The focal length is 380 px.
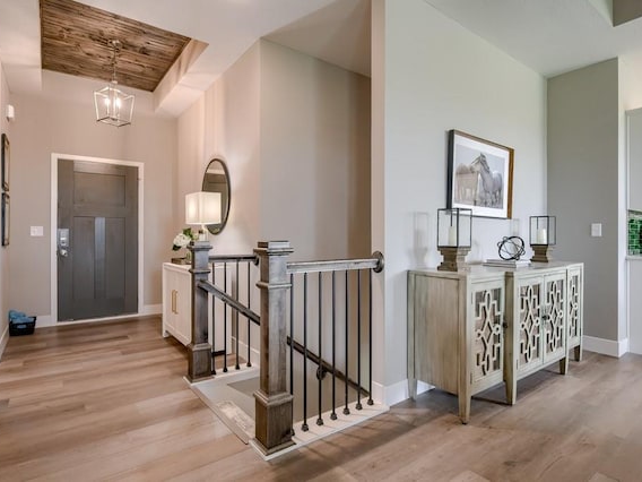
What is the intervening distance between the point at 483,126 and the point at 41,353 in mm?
4319

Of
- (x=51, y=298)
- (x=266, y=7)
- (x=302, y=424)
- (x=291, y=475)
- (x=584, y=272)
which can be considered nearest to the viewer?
(x=291, y=475)

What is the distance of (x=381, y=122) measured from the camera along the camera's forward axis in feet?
7.86

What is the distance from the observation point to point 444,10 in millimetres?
2683

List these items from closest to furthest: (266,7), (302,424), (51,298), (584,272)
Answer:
(302,424) → (266,7) → (584,272) → (51,298)

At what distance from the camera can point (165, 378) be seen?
280cm

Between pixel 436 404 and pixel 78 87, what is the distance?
5100 mm

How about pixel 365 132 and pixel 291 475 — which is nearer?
pixel 291 475

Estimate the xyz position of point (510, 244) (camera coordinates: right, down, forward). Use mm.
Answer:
(1713, 35, 3392)

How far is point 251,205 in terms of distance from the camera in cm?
323

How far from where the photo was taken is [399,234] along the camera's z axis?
247cm

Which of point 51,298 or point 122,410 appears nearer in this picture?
point 122,410

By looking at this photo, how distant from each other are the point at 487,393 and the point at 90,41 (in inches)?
181

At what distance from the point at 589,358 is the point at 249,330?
2.95 meters

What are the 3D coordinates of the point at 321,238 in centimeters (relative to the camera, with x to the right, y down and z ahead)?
(1, -3, 344)

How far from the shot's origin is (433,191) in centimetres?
269

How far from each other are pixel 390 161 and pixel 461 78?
108 centimetres

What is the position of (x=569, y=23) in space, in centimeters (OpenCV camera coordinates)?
(186, -163, 281)

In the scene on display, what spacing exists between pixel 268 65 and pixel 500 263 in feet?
7.86

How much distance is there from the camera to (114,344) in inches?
146

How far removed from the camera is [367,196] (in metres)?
3.74

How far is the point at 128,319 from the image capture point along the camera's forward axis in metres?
4.80

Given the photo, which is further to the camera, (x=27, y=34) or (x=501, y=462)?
(x=27, y=34)
